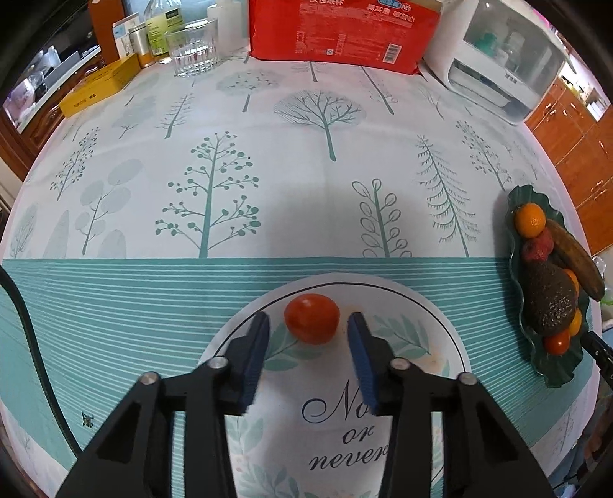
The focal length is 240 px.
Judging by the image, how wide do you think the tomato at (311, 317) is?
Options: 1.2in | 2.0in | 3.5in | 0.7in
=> 1.2in
